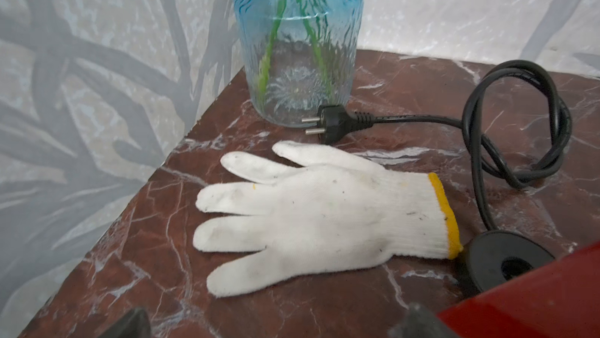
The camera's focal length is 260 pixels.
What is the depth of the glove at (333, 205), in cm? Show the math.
True size ≈ 21.0 cm
Opposite edges: (196, 229), (443, 187)
Size in pixels = sqrt((443 - 196)^2 + (229 - 187)^2) = 251 px
Distance from the camera = focal length * true size / size in pixels = 260 * 21.0 / 251 = 21.8 cm
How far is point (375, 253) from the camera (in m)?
0.190
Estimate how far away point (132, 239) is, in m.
0.224
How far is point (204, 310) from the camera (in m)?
0.184
